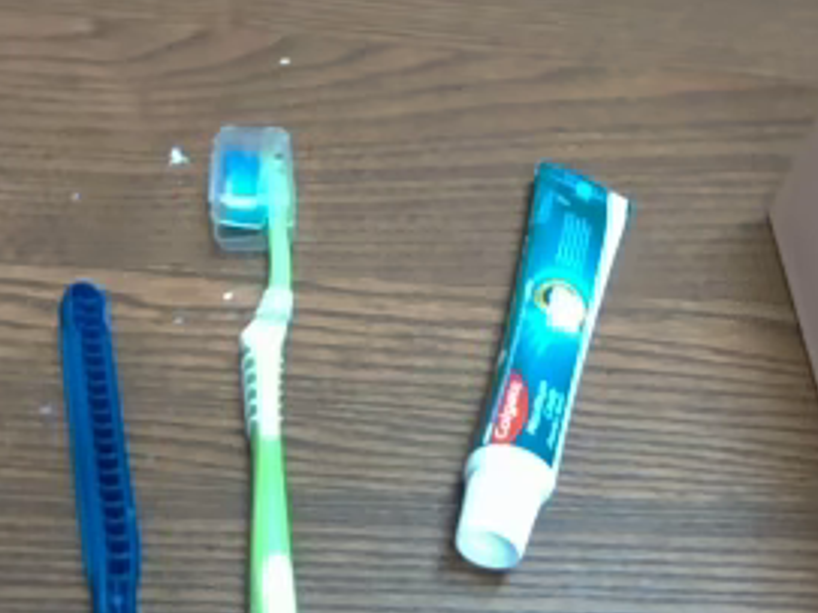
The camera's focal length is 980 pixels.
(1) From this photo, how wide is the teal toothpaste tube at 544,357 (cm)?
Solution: 2.1
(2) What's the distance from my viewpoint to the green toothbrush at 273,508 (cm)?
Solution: 22.8
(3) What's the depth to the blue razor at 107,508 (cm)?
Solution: 21.8
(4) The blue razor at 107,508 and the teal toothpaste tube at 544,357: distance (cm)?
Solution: 11.1
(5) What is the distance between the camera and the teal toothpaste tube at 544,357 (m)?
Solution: 0.250
